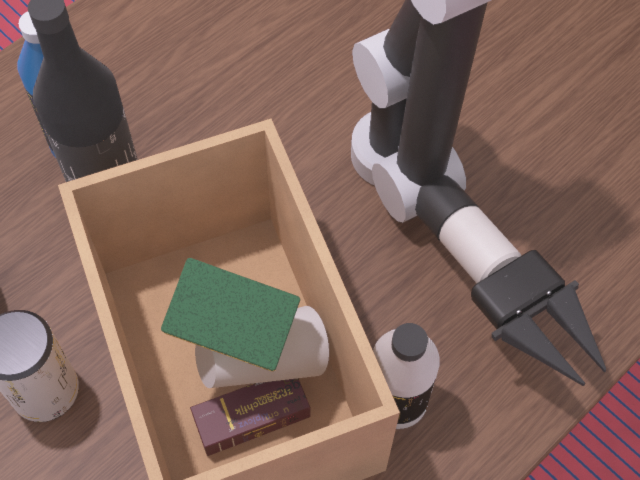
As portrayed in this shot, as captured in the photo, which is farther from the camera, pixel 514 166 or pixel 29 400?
pixel 514 166

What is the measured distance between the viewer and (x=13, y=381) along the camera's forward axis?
883 millimetres

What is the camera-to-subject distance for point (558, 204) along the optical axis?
110.2 centimetres

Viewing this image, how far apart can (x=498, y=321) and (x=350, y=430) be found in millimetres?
204

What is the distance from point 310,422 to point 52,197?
0.37m

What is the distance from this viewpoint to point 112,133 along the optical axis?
96.0 centimetres

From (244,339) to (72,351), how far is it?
0.23 metres

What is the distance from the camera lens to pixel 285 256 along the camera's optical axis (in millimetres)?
1067

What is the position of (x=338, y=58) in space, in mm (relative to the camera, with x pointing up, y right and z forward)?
(209, 21, 1190)

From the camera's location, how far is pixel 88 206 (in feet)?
3.08

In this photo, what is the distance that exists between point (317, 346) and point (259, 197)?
0.18 meters

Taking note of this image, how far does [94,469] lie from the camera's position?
3.164ft

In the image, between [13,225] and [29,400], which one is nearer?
[29,400]

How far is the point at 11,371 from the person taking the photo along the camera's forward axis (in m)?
0.88

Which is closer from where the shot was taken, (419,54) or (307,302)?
(419,54)

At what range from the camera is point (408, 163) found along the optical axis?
996mm

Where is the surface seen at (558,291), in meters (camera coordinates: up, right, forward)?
(-0.048, 0.220, 0.952)
